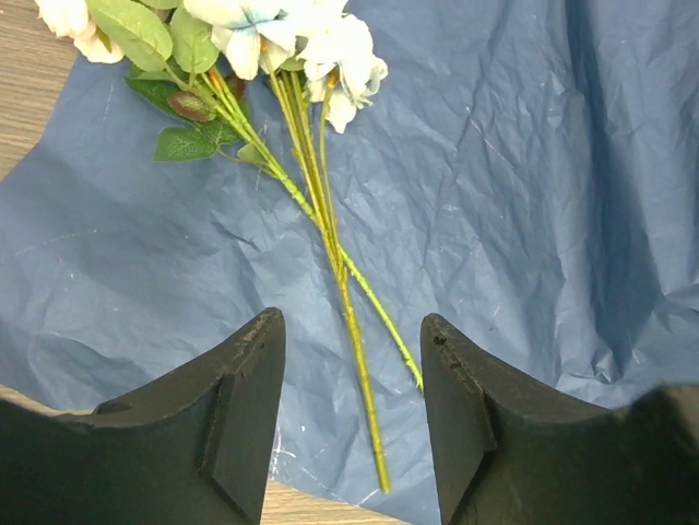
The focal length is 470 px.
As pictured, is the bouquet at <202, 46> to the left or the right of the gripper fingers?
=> left
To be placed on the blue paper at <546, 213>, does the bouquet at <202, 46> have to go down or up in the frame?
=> down
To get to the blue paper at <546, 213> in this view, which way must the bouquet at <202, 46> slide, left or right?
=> right
